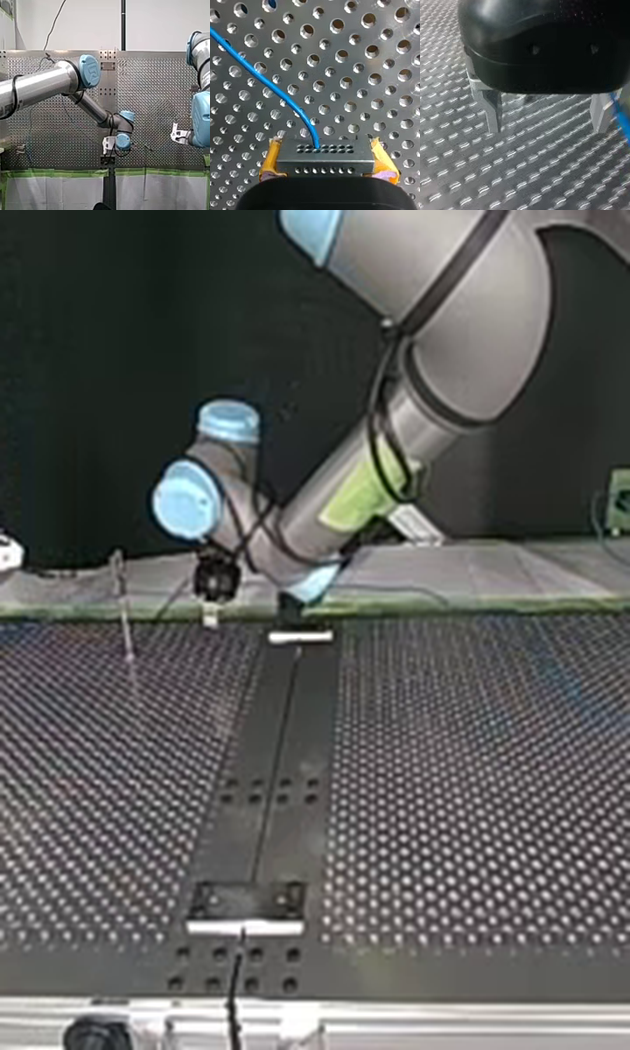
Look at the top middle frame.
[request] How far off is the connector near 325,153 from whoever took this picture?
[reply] From the lens, the connector near 325,153 is about 0.115 metres away.
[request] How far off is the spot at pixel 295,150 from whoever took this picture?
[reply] From the lens, the spot at pixel 295,150 is about 0.119 metres away.
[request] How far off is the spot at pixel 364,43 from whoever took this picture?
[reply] From the lens, the spot at pixel 364,43 is about 0.174 metres away.
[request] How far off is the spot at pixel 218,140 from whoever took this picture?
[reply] From the lens, the spot at pixel 218,140 is about 0.239 metres away.
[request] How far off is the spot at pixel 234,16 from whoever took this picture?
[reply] From the lens, the spot at pixel 234,16 is about 0.178 metres away.
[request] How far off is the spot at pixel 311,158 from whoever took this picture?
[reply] From the lens, the spot at pixel 311,158 is about 0.111 metres away.
